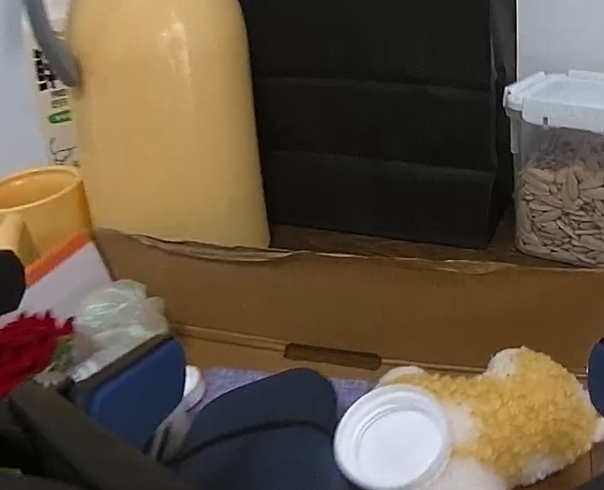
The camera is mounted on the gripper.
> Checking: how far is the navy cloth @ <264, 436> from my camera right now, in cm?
22.2 cm.
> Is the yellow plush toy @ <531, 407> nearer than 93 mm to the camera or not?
No.
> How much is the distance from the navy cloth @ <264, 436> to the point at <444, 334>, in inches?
5.6 in.
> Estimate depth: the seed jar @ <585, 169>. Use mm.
393 mm.
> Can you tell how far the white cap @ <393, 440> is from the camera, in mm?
207 mm.
